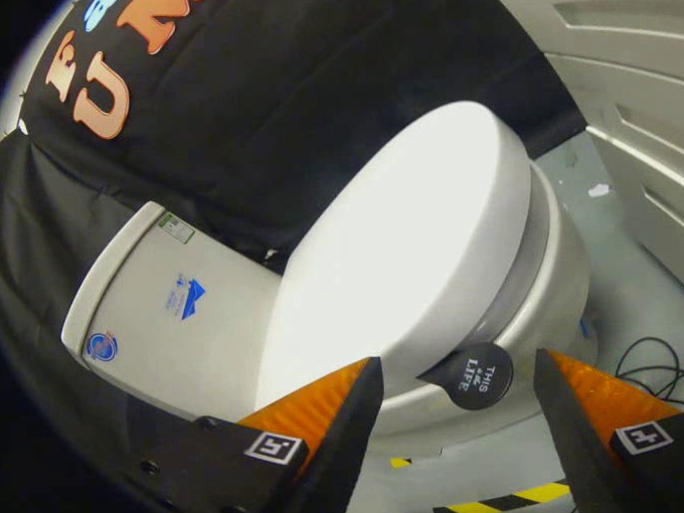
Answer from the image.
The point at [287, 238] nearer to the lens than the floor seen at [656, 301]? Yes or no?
no
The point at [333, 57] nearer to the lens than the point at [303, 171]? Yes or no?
yes
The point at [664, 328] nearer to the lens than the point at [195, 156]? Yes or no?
yes
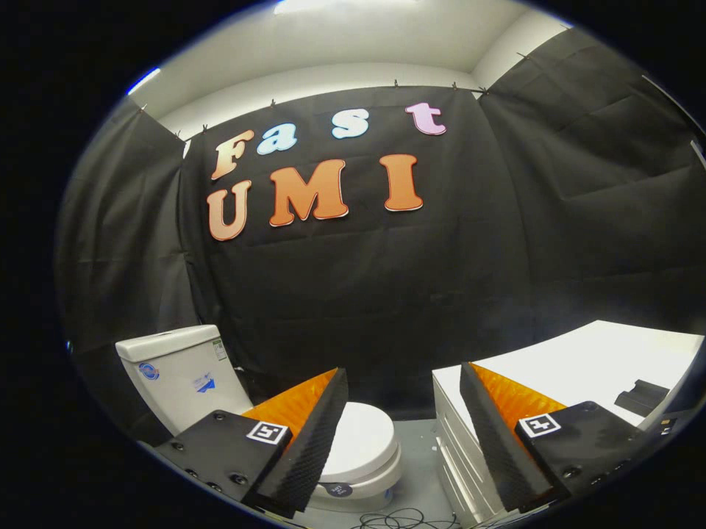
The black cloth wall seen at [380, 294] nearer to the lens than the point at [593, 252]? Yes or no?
no
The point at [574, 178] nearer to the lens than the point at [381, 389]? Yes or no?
yes
